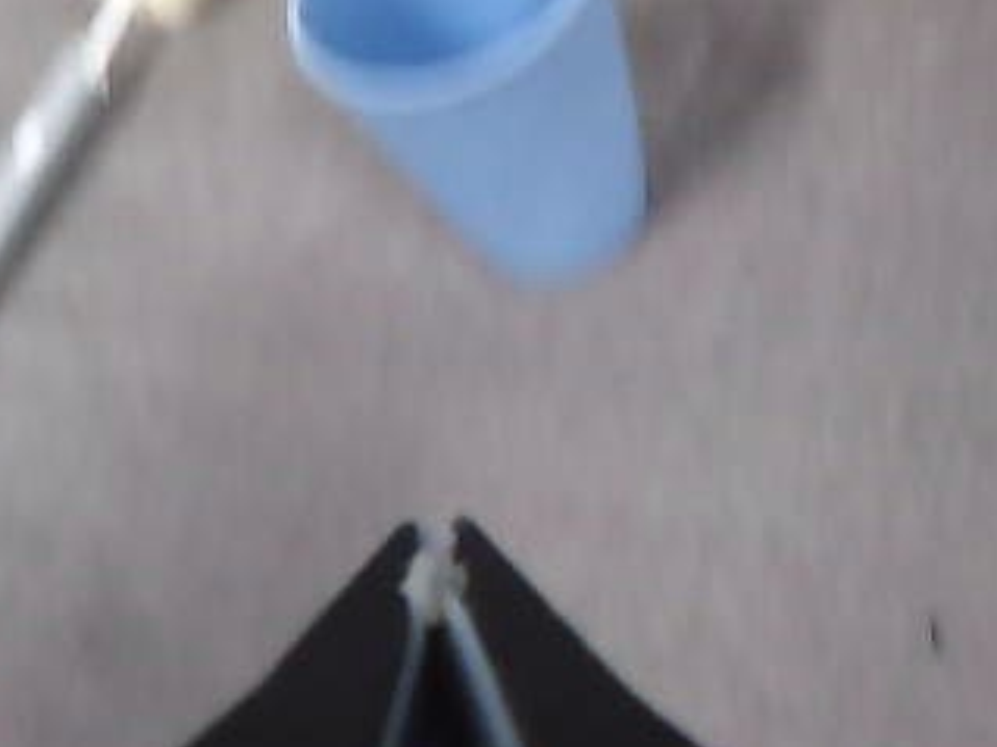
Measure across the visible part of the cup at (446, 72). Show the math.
True span ≈ 7.2 cm
Edges: (327, 94), (619, 41)
Span in pixels = √((619 − 327)² + (94 − 41)²) = 297 px
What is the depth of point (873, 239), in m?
0.383
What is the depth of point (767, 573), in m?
0.344
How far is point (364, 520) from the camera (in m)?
0.391
